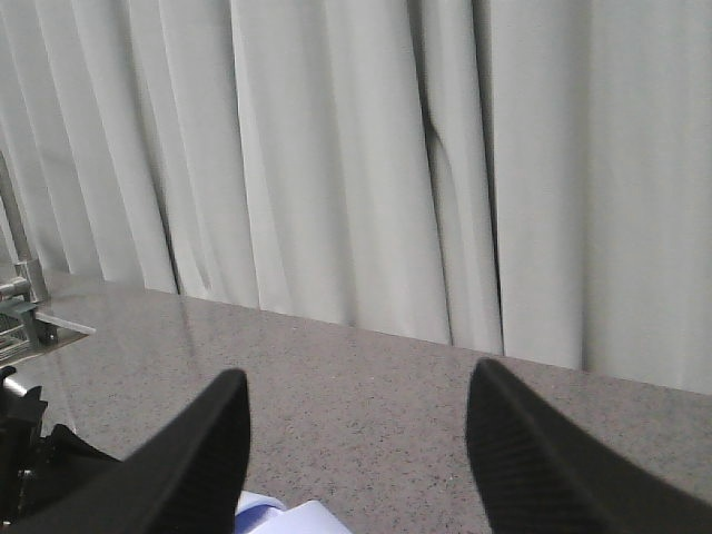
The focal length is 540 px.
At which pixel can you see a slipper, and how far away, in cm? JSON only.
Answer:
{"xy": [296, 516], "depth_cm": 27.5}

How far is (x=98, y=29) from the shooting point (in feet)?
3.13

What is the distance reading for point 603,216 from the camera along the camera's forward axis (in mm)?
628

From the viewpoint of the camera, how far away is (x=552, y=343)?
66.9cm

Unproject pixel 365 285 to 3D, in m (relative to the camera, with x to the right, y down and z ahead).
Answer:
(0.008, 0.046, 0.838)

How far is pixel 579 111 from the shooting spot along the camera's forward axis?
0.60 m

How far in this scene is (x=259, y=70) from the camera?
0.78 metres

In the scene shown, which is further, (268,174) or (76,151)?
(76,151)

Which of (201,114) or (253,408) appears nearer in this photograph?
(253,408)

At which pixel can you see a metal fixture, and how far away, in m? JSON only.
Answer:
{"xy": [21, 312], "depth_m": 1.034}

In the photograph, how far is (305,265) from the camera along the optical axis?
861mm

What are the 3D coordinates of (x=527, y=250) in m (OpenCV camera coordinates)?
(0.200, -0.006, 0.651)

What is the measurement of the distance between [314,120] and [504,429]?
0.73 meters

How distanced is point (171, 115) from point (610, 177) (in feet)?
2.28

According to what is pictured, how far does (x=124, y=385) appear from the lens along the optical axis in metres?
0.73

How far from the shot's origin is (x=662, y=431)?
0.53 m

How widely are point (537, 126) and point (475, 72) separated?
0.325 ft

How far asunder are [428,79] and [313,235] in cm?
28.9

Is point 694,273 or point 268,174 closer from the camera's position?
point 694,273
